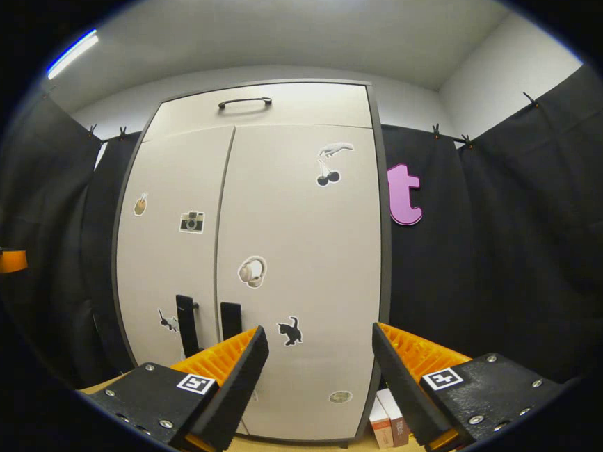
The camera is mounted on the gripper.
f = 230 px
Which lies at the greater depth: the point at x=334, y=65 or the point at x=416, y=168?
point at x=334, y=65
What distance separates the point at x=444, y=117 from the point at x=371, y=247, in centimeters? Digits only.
206.5
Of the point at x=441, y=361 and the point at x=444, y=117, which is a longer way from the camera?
point at x=444, y=117
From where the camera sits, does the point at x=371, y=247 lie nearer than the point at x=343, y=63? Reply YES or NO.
YES.
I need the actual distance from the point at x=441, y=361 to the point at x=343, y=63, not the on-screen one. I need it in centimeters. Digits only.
238.6
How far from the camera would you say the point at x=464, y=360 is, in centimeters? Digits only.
6.5
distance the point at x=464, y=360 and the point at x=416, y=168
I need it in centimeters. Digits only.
97.5
